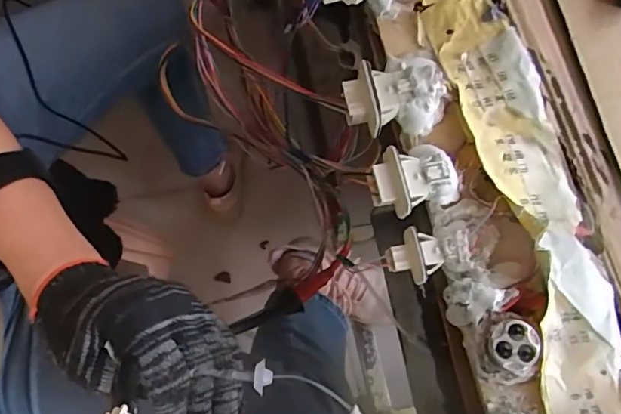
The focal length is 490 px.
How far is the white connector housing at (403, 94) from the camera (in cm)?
30.3
